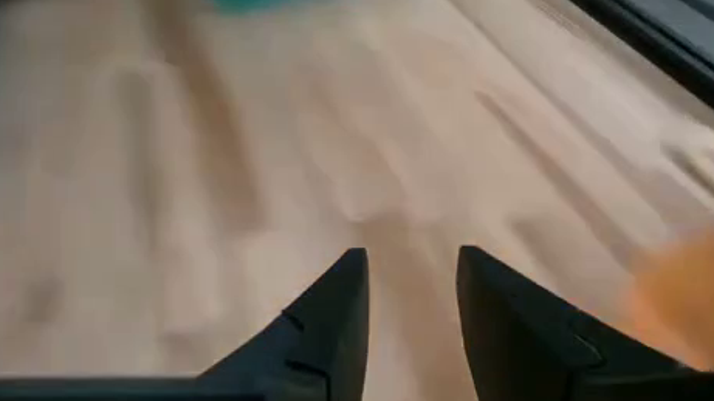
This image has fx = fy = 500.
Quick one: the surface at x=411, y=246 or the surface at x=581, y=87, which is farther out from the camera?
the surface at x=581, y=87
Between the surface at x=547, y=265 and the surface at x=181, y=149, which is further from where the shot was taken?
the surface at x=181, y=149
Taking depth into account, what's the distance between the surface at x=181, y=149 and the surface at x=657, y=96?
0.360 metres
